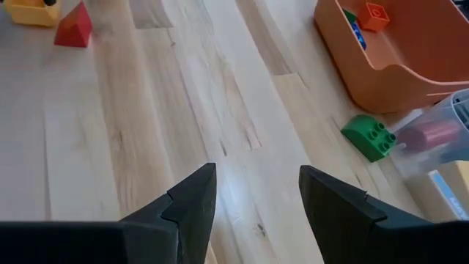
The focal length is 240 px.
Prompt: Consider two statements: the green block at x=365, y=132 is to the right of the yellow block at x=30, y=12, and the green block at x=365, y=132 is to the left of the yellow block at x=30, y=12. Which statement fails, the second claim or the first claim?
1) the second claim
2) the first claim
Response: 1

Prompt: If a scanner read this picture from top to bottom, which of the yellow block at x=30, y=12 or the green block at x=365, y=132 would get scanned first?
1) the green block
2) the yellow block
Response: 2

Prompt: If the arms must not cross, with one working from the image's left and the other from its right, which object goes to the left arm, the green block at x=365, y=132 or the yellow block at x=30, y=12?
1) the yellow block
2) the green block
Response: 1

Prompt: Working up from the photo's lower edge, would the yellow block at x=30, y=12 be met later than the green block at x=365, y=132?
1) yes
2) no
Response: 1

